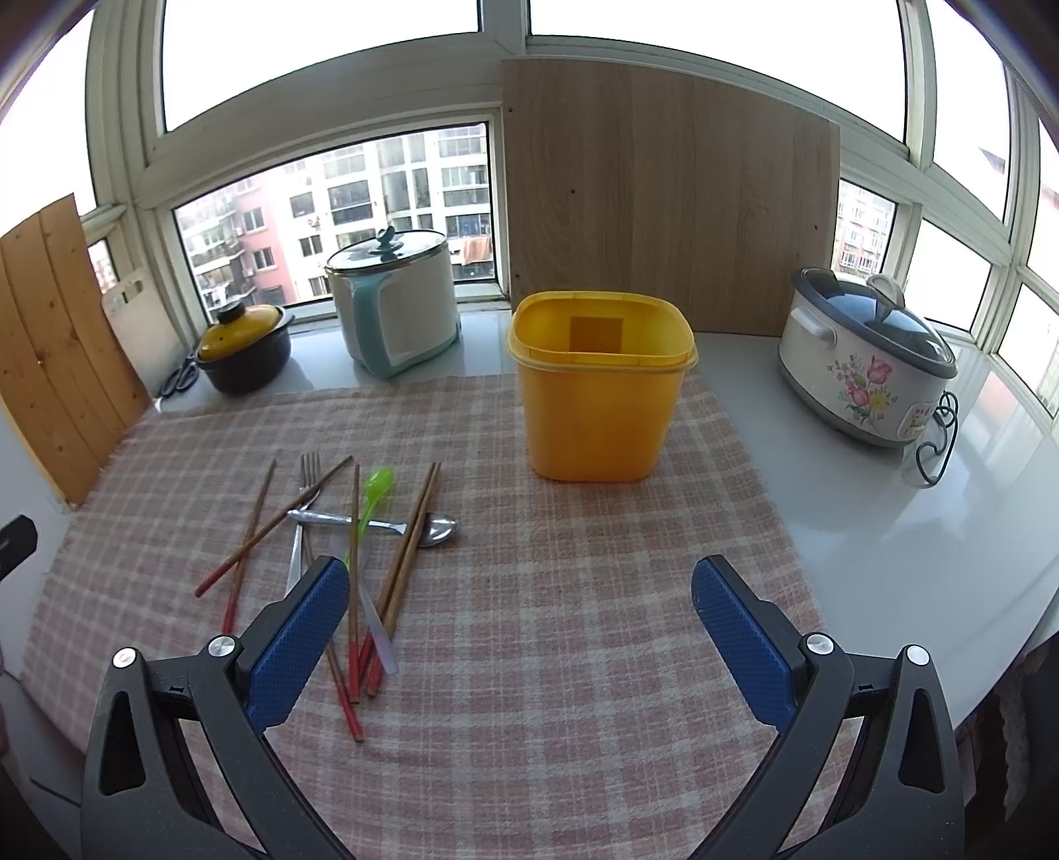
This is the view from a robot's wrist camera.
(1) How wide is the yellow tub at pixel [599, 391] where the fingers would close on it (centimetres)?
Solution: Around 12 centimetres, I'd say.
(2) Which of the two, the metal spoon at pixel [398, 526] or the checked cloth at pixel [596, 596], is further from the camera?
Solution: My answer is the metal spoon.
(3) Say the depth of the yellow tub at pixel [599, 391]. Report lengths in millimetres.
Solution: The yellow tub at pixel [599, 391] sits about 287 millimetres away.
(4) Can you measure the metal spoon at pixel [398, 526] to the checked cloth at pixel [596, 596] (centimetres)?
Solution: Roughly 18 centimetres.
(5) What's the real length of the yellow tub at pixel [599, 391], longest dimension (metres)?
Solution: 0.18 metres end to end.
